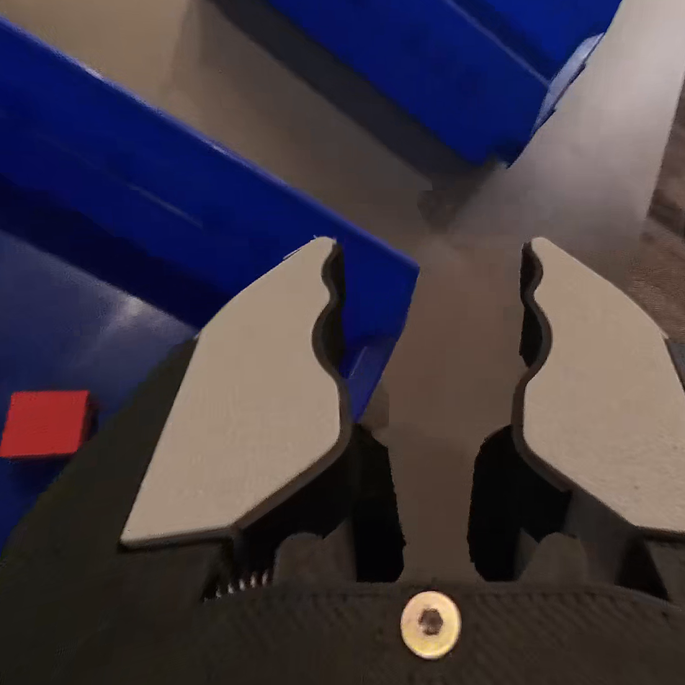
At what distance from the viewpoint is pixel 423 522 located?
0.919 feet

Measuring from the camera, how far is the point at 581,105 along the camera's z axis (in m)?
0.420

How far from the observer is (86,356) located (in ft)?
0.881

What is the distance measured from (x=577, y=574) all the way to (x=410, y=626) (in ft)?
0.065

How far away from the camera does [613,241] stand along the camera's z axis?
37.6 centimetres

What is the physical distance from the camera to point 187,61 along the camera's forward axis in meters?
0.333

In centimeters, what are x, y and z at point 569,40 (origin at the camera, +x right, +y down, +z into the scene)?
(21.2, -28.3, 40.5)

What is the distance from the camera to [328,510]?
77mm

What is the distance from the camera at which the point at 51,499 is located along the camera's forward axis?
77mm

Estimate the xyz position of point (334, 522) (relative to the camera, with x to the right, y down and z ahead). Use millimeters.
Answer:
(0, 26, 80)

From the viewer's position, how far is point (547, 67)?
420 mm

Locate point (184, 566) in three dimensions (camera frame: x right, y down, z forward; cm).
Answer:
(-1.7, 2.5, 6.6)

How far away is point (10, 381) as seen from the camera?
0.259 m
